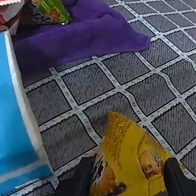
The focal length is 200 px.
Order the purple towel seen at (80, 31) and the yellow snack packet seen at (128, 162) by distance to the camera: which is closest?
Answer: the yellow snack packet
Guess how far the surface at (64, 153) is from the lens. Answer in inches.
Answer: 5.3 in
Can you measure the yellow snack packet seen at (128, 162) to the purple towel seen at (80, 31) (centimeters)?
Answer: 11.8 cm
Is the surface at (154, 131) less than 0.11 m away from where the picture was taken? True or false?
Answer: false
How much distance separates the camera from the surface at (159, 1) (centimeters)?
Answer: 27.9 cm
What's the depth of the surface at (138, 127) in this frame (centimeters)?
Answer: 11.1 cm
